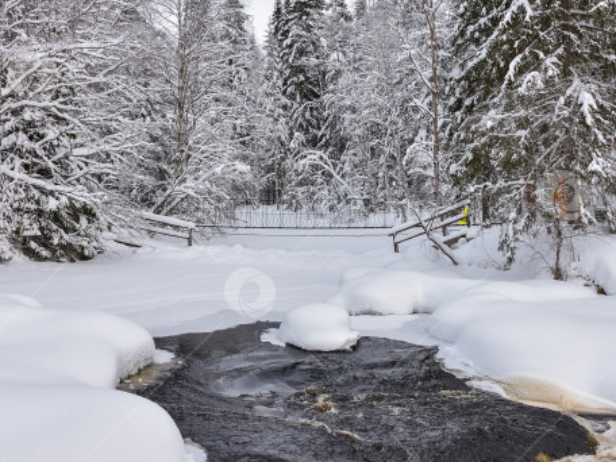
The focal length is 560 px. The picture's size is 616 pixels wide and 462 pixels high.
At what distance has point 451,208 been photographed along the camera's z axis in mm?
14380

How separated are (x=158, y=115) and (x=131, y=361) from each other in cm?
1636

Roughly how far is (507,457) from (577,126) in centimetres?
688

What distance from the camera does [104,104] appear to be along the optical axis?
17.7 metres

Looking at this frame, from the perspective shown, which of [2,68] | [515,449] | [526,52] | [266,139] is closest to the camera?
[515,449]

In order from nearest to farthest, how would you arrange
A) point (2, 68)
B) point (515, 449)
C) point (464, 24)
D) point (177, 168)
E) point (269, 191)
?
point (515, 449)
point (2, 68)
point (464, 24)
point (177, 168)
point (269, 191)

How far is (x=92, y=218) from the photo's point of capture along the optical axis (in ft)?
49.9

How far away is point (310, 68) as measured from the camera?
31.9m

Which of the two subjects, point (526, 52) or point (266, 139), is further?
point (266, 139)

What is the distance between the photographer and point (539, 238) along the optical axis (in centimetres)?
1150

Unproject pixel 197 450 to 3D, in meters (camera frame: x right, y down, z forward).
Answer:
(-0.99, 1.97, 5.14)

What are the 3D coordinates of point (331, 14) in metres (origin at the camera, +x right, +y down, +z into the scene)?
(1.61, -14.47, 36.51)

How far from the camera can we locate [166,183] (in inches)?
804

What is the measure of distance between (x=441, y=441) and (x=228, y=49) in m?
19.5

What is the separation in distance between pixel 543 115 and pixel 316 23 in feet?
80.5

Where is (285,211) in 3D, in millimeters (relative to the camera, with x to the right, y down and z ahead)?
(-1230, -1140, 31620)

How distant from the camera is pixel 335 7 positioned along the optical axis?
36.5m

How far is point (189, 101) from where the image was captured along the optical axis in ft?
68.5

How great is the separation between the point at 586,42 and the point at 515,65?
1475 mm

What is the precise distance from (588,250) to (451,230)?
538 centimetres

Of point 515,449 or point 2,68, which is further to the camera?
point 2,68

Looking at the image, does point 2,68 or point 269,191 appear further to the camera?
point 269,191

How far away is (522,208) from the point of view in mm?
10687
